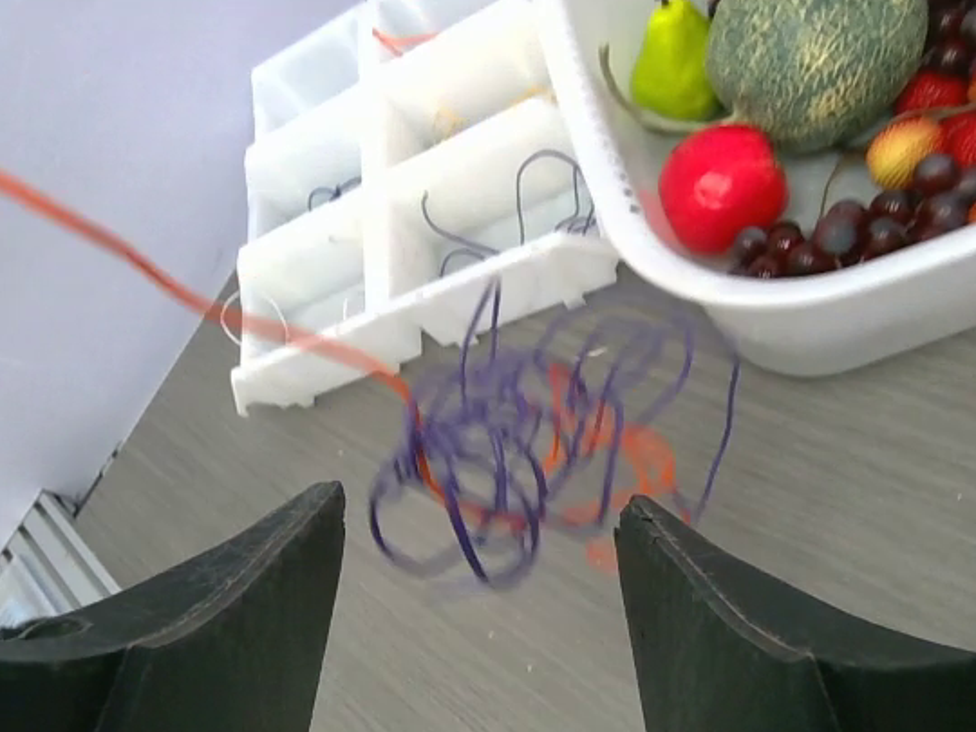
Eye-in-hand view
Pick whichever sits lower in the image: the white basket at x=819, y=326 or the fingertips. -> In the image, the fingertips appear lower than the white basket at x=819, y=326.
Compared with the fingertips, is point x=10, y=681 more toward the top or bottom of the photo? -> Point x=10, y=681 is nearer the bottom of the photo than the fingertips.
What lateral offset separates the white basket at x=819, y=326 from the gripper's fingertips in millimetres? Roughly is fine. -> Laterally, the white basket at x=819, y=326 lies away from the gripper tips by 153 mm right.
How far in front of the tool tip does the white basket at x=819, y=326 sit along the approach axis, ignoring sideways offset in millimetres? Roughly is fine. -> The approach-axis offset between the TCP and the white basket at x=819, y=326 is 159 mm.
